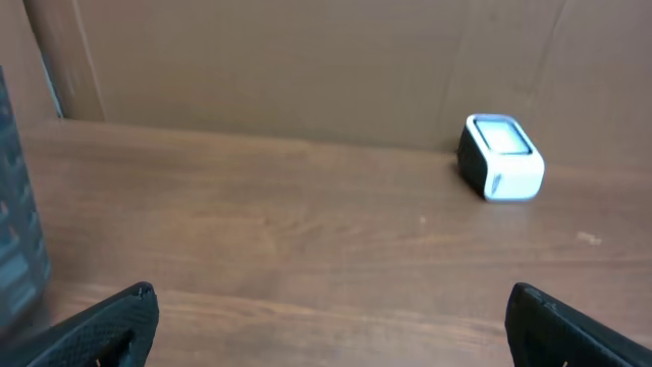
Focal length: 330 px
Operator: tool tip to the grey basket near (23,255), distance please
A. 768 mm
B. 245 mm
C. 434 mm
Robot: B
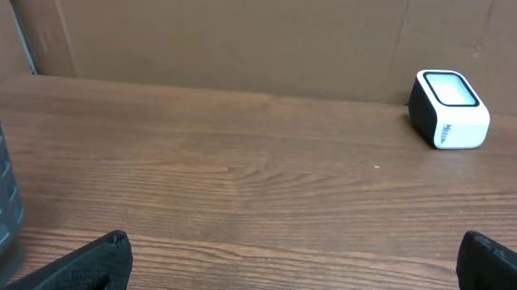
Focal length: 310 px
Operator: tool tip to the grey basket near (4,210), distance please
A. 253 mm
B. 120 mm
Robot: A
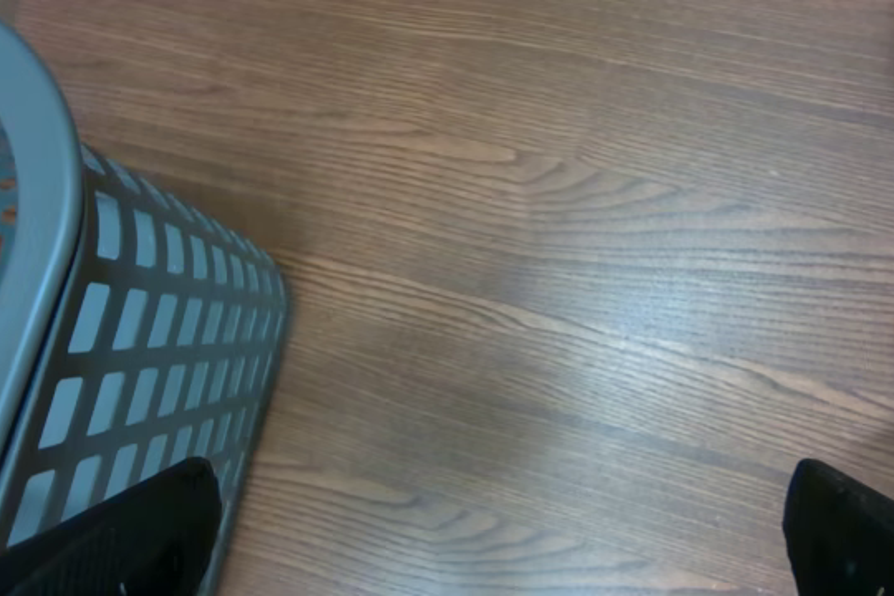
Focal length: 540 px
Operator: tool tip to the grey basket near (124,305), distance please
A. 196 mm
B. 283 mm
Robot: A
